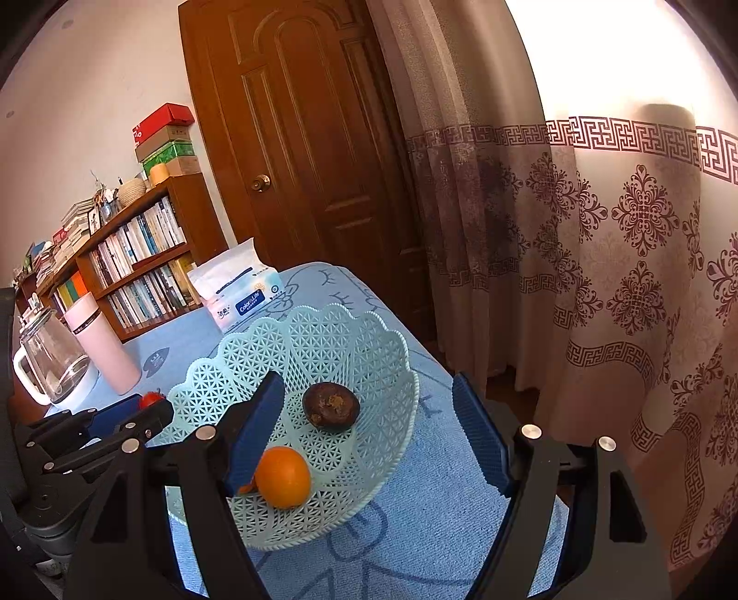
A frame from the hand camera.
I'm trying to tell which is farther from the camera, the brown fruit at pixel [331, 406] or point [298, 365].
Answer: Point [298, 365]
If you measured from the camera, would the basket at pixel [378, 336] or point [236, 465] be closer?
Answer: Point [236, 465]
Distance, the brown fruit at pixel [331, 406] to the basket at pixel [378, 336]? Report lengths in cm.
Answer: 6.5 cm
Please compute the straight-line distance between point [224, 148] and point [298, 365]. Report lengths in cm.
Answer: 110.4 cm
